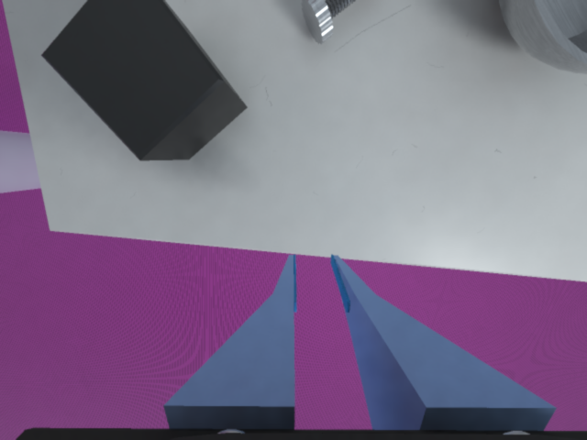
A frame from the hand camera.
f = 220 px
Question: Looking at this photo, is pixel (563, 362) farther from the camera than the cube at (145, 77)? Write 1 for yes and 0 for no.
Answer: 1

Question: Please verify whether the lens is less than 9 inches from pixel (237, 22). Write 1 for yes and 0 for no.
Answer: 1

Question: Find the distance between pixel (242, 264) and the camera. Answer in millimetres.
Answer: 1146 millimetres.

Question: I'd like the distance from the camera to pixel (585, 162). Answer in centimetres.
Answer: 14 centimetres.

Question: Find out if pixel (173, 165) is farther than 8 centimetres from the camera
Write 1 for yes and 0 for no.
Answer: 1

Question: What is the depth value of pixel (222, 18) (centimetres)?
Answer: 11 centimetres.

